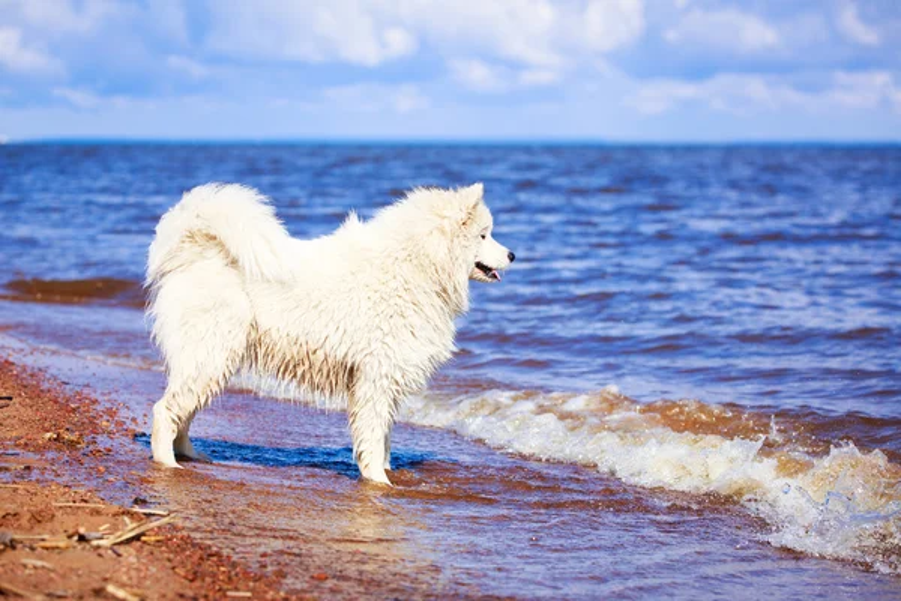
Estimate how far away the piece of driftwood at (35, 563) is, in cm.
453.9
